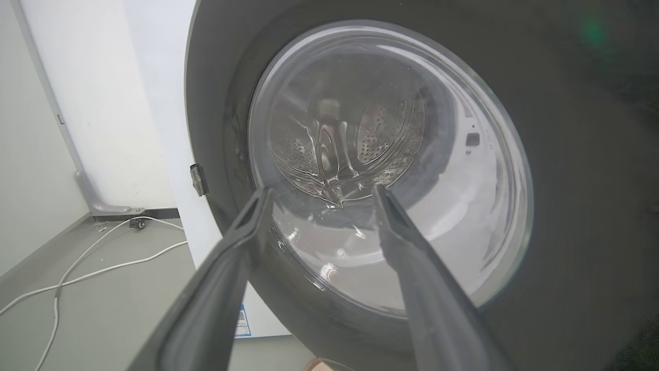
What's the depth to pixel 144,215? 106.1 cm
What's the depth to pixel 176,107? 36.1 cm
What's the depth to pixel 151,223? 107.1 cm
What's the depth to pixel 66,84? 84.9 cm
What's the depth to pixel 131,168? 99.5 cm
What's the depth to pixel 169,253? 90.3 cm
